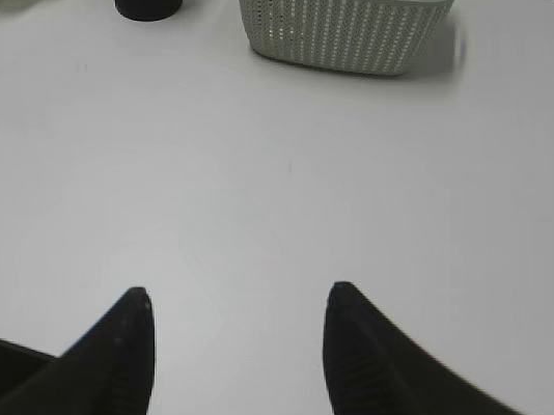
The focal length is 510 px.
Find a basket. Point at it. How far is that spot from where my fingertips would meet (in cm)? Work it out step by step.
Where the fingertips would meet: pixel (242, 326), depth ≈ 12.1 cm
Basket: pixel (349, 25), depth ≈ 46.3 cm
Forward = object depth - fingertip depth = 46.3 - 12.1 = 34.2 cm
Right of the fingertips ≈ 9.4 cm
Down from the fingertips ≈ -20.1 cm
Distance = √(forward² + right² + down²) = √(34.2² + 9.4² + (-20.1)²) = 40.8 cm
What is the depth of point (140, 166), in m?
0.44
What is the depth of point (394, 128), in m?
0.47
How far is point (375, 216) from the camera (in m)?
0.41
